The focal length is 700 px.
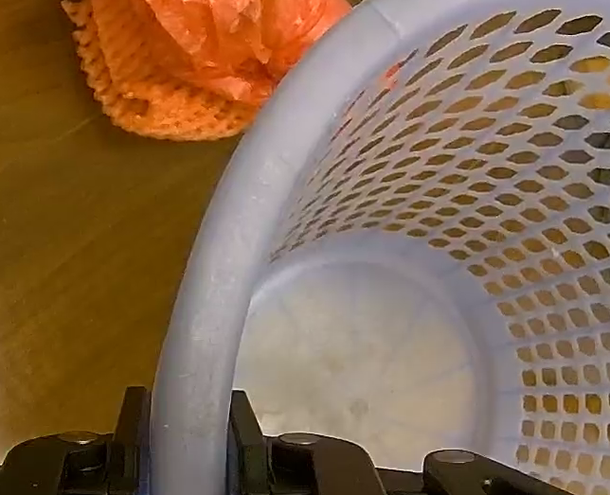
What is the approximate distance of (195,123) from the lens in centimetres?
28.3

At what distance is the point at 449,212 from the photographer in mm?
263

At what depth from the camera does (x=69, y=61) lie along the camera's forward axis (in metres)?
0.27

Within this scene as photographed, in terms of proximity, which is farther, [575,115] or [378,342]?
[378,342]

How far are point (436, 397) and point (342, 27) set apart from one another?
0.23 m

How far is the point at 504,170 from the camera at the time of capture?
0.24 metres

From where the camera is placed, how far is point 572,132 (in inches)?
8.49

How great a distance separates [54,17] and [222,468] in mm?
220

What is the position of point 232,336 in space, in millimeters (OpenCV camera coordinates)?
(-12, 14, 116)

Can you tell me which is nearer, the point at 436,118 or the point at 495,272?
the point at 436,118

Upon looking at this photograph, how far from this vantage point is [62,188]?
274mm

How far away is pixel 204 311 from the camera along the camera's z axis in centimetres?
11.5

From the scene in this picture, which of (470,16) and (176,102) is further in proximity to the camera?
(176,102)

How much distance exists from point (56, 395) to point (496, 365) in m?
0.19

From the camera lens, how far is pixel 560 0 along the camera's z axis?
6.21 inches

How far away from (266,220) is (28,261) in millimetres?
174

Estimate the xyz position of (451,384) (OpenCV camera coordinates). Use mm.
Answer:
(69, 63, 325)

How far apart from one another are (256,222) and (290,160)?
0.51 inches

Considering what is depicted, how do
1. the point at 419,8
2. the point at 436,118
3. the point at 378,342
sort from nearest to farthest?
the point at 419,8
the point at 436,118
the point at 378,342

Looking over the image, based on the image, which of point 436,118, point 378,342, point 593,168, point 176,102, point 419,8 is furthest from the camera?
point 378,342

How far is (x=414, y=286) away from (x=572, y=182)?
0.09 m

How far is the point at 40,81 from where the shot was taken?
264 millimetres

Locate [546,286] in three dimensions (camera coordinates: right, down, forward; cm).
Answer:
(9.9, 1.6, 28.2)
